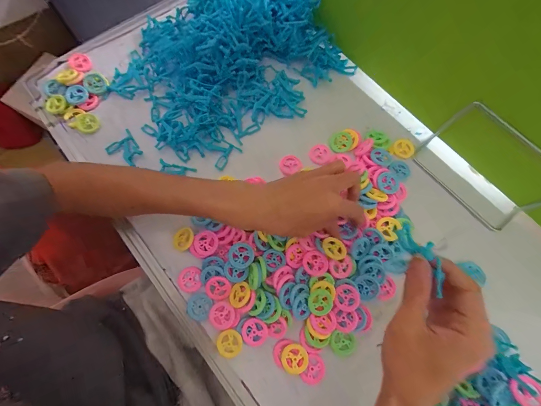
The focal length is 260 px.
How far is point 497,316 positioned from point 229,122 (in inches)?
19.20

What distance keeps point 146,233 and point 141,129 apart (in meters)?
0.151

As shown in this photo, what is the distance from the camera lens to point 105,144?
0.368m

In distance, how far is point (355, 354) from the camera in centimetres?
30.2

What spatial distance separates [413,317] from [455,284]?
44mm

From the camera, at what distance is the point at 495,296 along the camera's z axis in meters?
0.394

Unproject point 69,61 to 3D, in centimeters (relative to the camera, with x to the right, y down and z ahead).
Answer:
(-30.9, -21.8, 40.0)

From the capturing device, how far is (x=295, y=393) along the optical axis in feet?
0.968

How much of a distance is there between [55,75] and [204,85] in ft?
0.771

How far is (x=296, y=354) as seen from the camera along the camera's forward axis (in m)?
0.291

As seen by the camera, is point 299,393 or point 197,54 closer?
point 299,393

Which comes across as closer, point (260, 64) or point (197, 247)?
point (197, 247)

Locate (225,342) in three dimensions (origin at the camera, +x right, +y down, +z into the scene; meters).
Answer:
(-0.051, 0.158, 0.295)

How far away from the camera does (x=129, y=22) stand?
1.395ft

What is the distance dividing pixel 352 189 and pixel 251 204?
122mm

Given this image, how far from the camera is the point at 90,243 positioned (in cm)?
67.6

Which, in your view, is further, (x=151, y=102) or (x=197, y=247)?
(x=151, y=102)

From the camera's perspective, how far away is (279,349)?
0.295 meters

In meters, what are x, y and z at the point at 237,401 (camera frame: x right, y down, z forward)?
(-0.036, 0.217, 0.285)

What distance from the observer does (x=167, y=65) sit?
393 millimetres

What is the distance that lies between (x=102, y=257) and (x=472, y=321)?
0.800 meters
